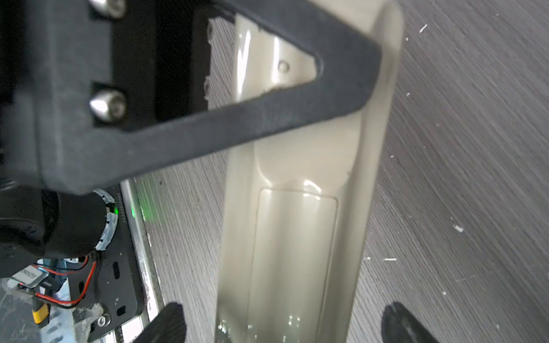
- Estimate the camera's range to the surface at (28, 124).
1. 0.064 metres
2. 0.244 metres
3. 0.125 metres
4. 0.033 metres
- 1
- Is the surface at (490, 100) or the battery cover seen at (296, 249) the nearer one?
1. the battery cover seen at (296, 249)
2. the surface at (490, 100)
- 1
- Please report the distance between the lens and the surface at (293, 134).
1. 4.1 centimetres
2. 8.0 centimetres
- 2
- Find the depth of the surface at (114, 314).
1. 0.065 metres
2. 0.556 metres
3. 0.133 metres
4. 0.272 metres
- 4
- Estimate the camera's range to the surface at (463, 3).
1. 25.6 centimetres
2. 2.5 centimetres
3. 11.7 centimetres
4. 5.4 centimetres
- 1
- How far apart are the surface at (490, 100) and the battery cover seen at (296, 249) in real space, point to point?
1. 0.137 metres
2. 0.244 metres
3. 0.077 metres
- 2
